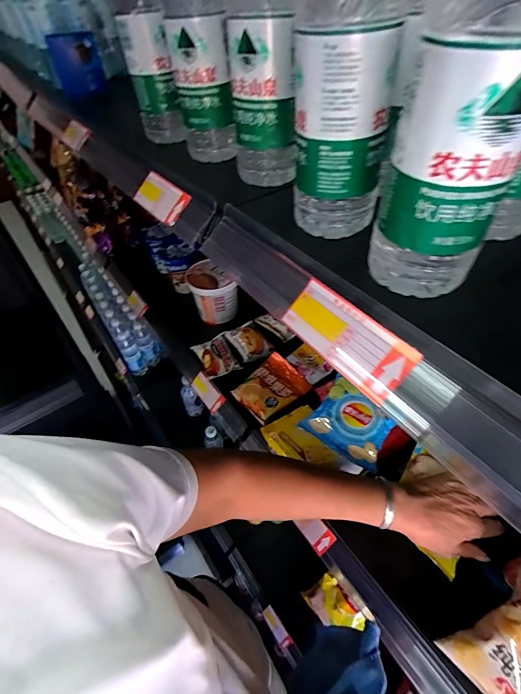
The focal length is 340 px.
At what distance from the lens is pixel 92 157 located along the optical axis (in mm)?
523

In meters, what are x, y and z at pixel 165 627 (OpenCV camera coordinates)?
(-0.062, 0.183, 0.224)

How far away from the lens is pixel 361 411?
20.22 inches

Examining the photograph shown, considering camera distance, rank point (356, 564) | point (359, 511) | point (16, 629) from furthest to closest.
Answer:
point (356, 564) → point (359, 511) → point (16, 629)

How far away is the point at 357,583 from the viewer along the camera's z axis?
51.1 cm

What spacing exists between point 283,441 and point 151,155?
45.6 centimetres

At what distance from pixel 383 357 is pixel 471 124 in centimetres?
11.8

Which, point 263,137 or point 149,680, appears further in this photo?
point 263,137

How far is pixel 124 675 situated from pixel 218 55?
475mm

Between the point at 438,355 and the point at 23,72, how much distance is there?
1.203 meters

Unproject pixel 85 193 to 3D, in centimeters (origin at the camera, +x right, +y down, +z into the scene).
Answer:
(-44.2, -38.8, 86.7)

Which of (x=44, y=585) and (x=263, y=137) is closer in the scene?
(x=44, y=585)

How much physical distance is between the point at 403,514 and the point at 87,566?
0.350m

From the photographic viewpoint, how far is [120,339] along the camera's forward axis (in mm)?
1278

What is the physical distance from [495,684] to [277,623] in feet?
2.153

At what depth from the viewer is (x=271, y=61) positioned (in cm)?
27.5

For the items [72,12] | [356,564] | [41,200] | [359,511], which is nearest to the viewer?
[359,511]

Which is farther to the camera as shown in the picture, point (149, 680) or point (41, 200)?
point (41, 200)

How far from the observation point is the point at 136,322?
4.189 feet

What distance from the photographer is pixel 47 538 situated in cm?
19.2

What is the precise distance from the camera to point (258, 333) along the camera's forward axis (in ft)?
2.324

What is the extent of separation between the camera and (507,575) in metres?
0.425

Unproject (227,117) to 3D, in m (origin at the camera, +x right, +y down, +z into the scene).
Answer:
(-0.035, -0.244, 0.365)
